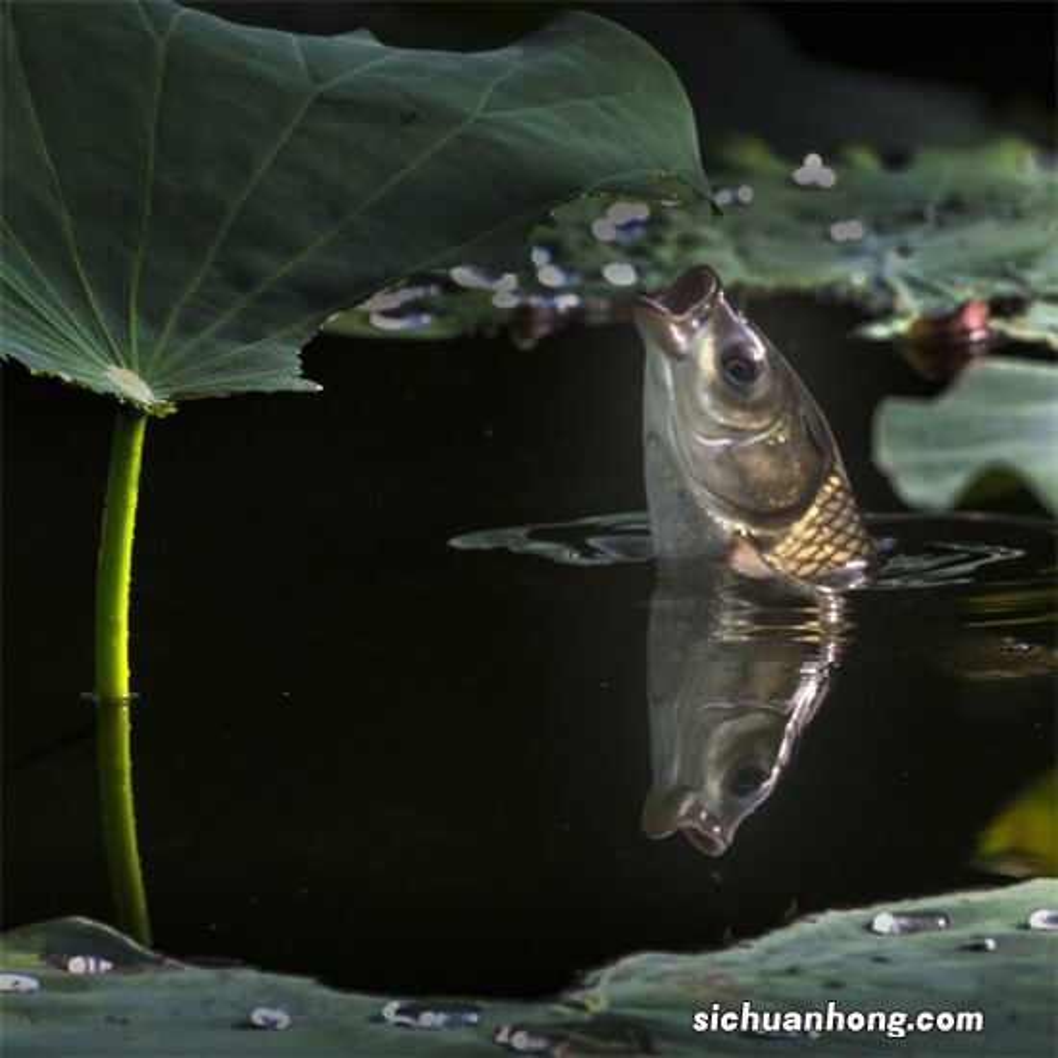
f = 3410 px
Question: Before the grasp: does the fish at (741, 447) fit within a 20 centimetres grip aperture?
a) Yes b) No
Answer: a)

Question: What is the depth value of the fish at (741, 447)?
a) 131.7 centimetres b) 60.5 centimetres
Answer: a)

